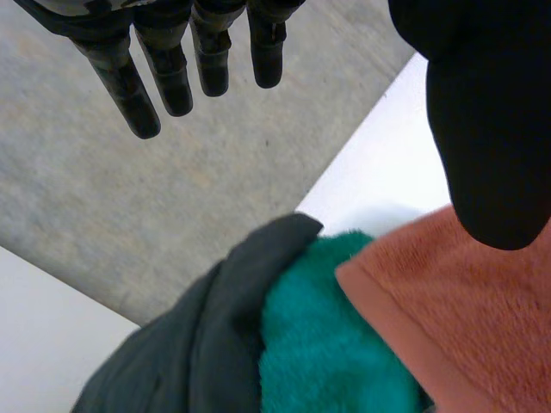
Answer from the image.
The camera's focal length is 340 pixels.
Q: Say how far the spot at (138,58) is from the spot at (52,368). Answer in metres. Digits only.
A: 0.422
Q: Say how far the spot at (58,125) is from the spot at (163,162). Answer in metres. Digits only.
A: 0.153
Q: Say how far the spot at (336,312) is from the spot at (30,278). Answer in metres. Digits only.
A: 0.503
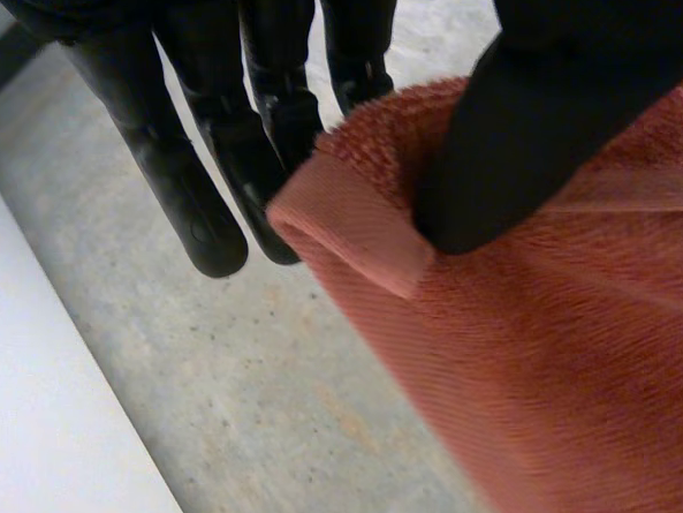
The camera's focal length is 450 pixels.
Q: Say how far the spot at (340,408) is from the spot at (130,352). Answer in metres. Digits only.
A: 0.342
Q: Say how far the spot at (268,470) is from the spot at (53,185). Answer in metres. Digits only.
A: 0.730
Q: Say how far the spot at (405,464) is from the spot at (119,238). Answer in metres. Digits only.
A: 0.595
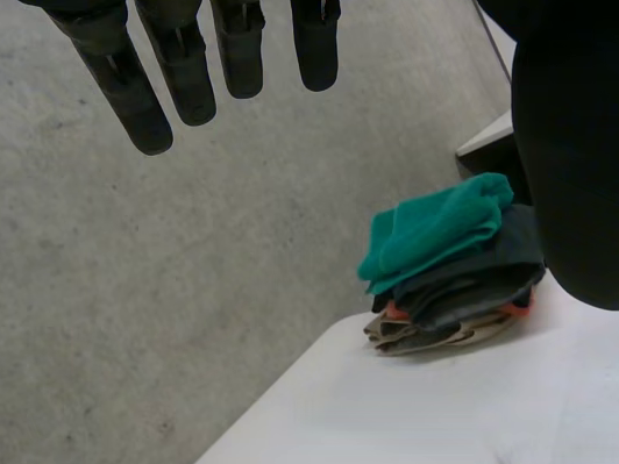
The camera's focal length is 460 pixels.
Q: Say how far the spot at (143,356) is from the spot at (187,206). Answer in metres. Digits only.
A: 0.278
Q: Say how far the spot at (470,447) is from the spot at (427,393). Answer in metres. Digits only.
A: 0.123
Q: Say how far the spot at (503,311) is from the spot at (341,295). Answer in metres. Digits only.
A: 0.522
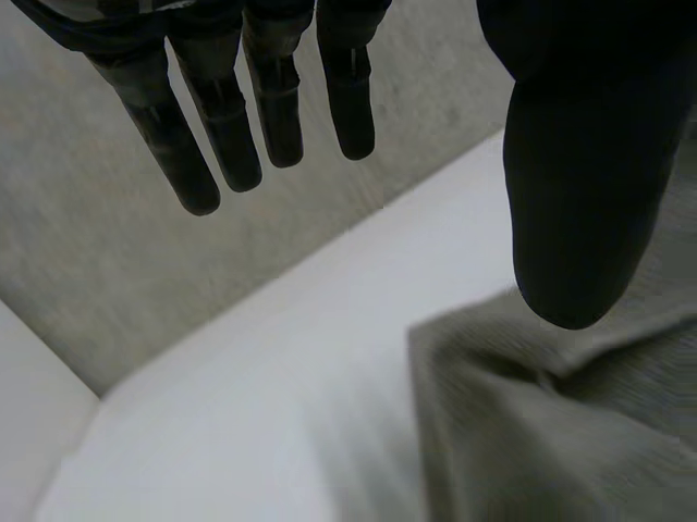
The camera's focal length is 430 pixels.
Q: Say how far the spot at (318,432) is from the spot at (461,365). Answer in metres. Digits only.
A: 0.120
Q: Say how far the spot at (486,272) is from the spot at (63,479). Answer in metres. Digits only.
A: 0.534
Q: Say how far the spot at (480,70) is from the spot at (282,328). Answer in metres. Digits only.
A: 0.587
